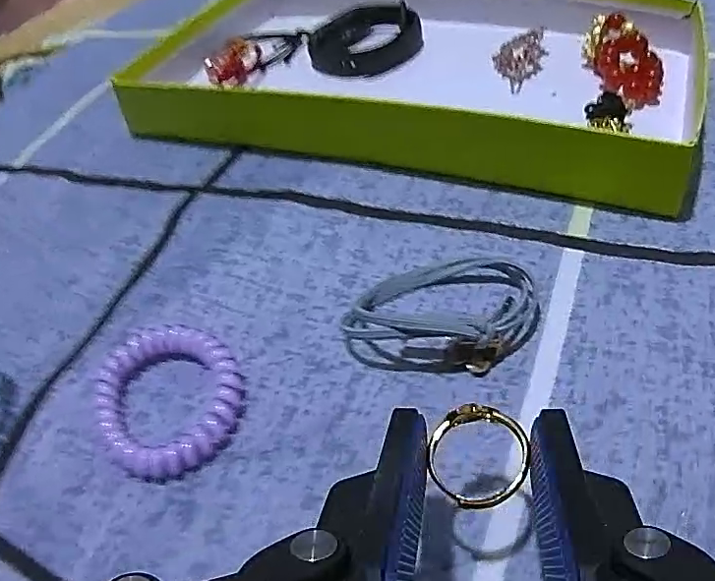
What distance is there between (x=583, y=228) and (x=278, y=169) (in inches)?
5.03

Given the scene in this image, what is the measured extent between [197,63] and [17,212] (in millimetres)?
138

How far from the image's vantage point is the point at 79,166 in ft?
0.972

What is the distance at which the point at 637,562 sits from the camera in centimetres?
6.9

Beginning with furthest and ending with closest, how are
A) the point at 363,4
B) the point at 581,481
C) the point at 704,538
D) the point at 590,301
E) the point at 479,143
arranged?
the point at 363,4
the point at 479,143
the point at 590,301
the point at 704,538
the point at 581,481

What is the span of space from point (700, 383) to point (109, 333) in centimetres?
19.4

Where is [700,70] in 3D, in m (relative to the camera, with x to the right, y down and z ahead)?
(0.141, -0.094, 0.213)

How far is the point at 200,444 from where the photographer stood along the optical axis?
16.4 cm

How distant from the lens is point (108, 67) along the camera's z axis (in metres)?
0.387

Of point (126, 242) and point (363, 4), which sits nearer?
point (126, 242)

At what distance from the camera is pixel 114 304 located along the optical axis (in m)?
0.218

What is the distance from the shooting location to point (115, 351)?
0.198 meters

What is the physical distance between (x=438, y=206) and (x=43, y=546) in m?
0.178

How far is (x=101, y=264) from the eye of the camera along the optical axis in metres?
0.235

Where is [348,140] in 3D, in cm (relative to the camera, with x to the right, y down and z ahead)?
(-0.5, -6.0, 23.9)

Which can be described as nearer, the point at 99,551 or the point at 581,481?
the point at 581,481

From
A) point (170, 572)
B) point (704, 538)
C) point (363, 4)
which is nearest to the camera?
point (704, 538)

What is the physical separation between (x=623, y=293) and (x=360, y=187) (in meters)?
0.109

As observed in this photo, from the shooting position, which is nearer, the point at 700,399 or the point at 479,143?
the point at 700,399

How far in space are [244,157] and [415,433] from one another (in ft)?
0.617

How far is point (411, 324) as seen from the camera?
0.596ft

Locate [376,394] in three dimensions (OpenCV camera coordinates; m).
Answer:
(0.005, 0.030, 0.171)

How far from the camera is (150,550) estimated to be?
0.488 ft
